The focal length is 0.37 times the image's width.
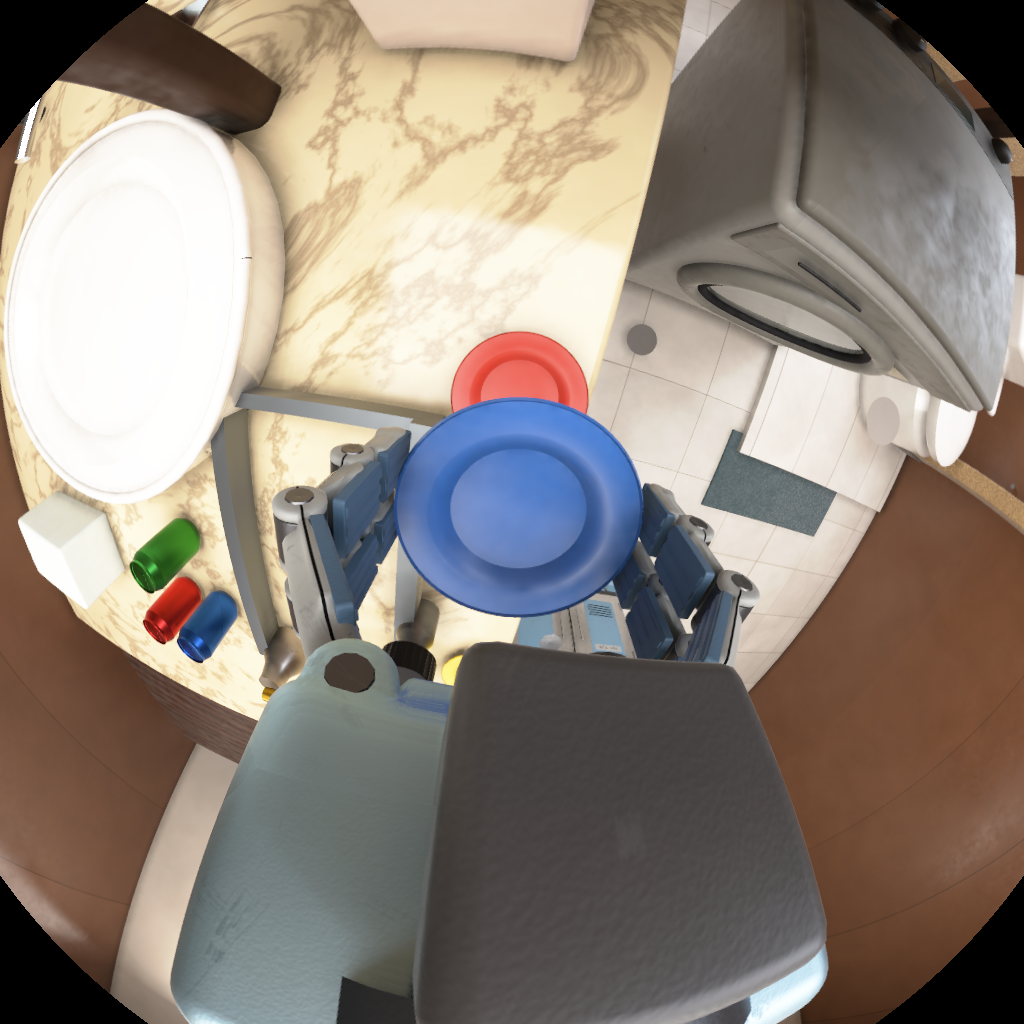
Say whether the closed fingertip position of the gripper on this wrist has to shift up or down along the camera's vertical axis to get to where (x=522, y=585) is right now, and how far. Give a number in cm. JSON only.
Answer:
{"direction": "down", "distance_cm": 3.0}

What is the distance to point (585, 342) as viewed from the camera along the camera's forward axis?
293mm

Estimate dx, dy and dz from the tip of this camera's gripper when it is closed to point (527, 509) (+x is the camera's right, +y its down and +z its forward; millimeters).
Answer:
(4, -4, 5)

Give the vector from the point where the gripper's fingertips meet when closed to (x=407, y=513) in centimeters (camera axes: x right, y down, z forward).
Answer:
(-4.4, -0.2, -0.3)

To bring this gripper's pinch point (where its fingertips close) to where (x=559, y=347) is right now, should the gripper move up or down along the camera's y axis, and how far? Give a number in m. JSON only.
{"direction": "up", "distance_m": 0.135}

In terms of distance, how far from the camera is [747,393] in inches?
44.38

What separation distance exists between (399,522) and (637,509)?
95 millimetres

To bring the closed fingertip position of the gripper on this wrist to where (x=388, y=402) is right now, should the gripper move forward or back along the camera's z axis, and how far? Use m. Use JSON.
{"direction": "forward", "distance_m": 0.171}

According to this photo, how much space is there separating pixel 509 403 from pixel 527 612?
0.095 m

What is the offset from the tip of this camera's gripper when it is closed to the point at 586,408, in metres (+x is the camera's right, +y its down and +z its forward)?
(0.060, -0.090, 0.157)

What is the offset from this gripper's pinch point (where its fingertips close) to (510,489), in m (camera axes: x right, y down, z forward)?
(-0.003, -0.012, 0.001)

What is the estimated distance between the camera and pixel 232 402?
27.5cm

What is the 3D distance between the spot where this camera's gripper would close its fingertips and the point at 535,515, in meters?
0.009

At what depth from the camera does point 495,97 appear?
0.590ft

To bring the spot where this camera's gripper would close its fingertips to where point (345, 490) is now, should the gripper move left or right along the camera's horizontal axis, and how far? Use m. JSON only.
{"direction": "left", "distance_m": 0.047}

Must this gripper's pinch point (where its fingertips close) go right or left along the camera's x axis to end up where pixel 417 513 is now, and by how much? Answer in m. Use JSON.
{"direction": "left", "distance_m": 0.040}

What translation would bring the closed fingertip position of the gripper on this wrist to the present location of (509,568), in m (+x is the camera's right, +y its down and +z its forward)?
(-0.004, 0.023, 0.019)

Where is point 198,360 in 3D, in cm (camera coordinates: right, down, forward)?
(-27.8, -13.4, 23.5)

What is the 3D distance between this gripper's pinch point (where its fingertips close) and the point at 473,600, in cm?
4.6

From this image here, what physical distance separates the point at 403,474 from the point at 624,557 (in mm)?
96
